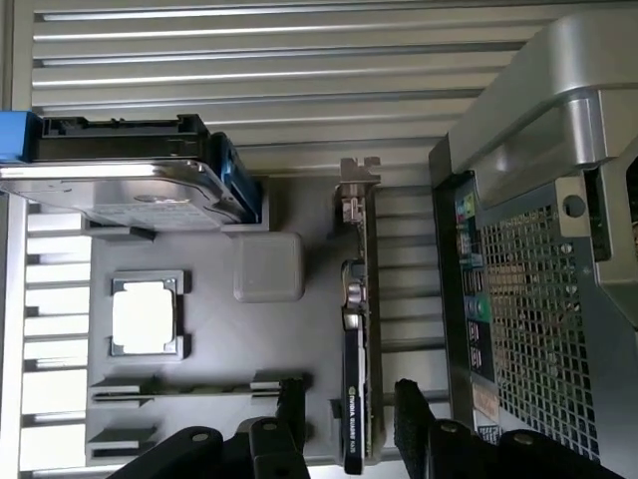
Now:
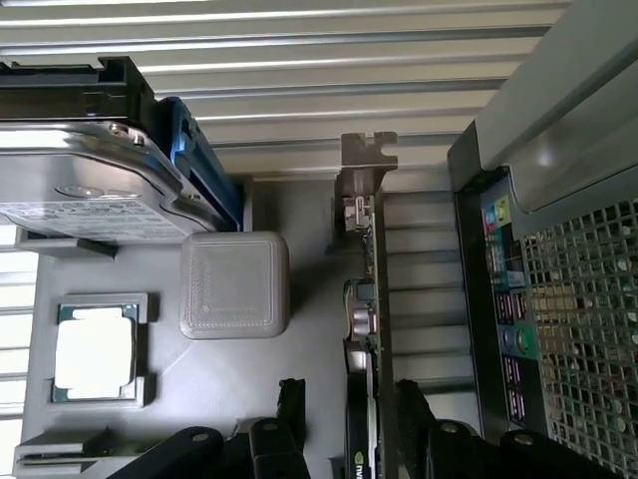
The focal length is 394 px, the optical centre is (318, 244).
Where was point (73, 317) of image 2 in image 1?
[124, 289]
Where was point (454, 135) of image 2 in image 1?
[435, 137]
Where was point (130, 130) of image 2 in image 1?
[198, 164]
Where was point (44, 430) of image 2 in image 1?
[105, 377]
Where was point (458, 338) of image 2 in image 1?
[433, 306]
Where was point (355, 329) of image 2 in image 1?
[350, 299]
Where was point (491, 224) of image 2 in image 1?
[461, 215]
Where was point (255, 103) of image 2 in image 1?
[267, 109]
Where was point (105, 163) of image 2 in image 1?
[176, 183]
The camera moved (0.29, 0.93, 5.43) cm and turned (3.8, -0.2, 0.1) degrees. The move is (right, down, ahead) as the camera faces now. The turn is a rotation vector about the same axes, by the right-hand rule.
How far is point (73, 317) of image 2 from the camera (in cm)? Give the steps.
Match in image 1: (124, 289)
Lens distortion: small
Without the rotation = (124, 289) rotated by (-3.8, 0.2, -0.1) degrees = (124, 316)
Shift in x = 124 - 73 = 51 px
Pixels from centre = 124 - 318 = -194 px
Depth = (focal length * move right - pixels from centre * move ahead) / shift = (394 * 0.29 - (-194) * 5.43) / 51 = (114.26 - (-1053.42)) / 51 = 1167.68 / 51 = 22.9 cm
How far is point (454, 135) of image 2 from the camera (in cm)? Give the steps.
Match in image 1: (435, 137)
Lens distortion: small
Without the rotation = (435, 137) rotated by (-3.8, 0.2, -0.1) degrees = (435, 164)
Shift in y = 164 - 135 = 29 px
Pixels from centre = 164 - 244 = -80 px
Depth = (focal length * move down - pixels from centre * move ahead) / shift = (394 * 0.93 - (-80) * 5.43) / 29 = (366.42 - (-434.4)) / 29 = 800.82 / 29 = 27.6 cm
